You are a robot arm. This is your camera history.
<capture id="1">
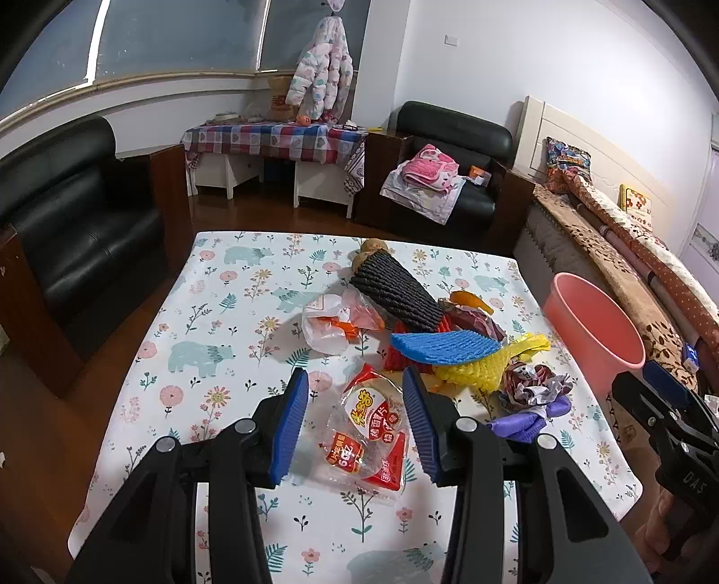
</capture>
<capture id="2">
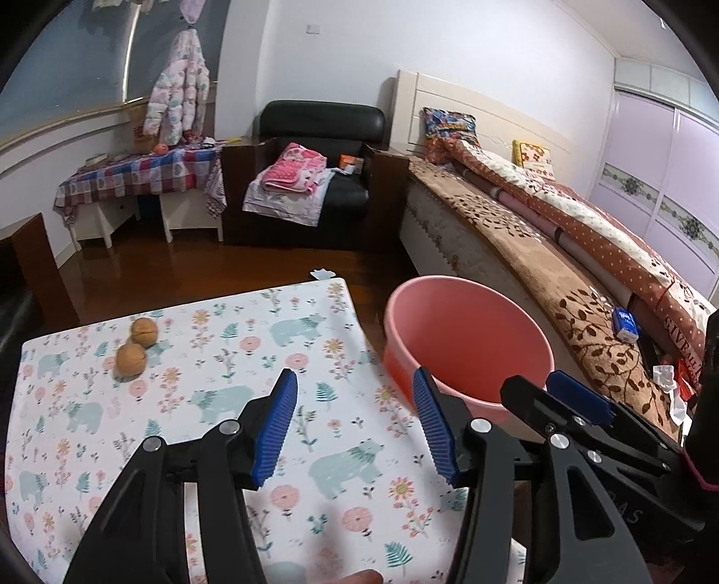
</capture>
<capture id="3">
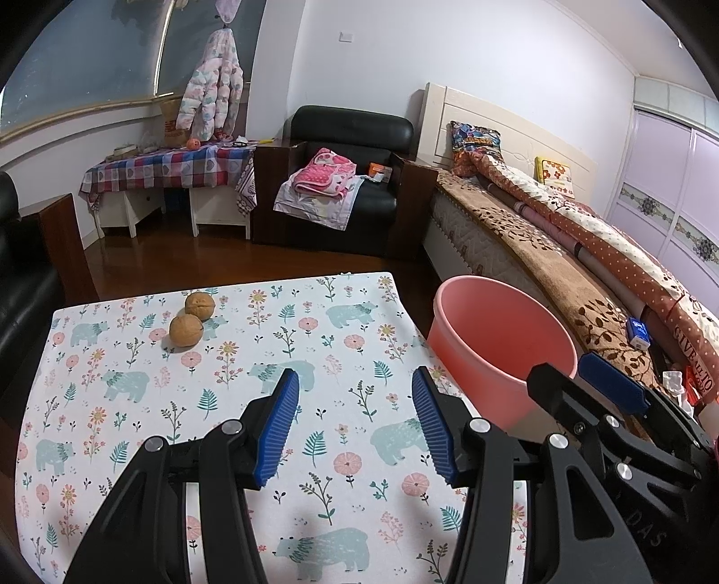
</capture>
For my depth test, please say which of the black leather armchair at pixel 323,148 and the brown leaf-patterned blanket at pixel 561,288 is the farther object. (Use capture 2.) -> black leather armchair
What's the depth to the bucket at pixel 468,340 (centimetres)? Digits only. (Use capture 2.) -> 41.0
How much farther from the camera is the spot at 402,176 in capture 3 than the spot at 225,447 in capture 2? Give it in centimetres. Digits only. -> 114.2
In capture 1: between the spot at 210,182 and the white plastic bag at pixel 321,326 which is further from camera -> spot at 210,182
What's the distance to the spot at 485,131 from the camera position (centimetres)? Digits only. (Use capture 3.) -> 145.5
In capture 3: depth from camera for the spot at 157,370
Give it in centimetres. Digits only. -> 22.1
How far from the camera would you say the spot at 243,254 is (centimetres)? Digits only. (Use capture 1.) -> 34.3
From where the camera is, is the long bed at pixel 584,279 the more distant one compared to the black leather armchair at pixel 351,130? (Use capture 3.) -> No
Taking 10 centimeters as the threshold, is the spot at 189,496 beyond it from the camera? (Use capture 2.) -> Yes
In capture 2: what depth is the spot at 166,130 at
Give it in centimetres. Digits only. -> 104.3
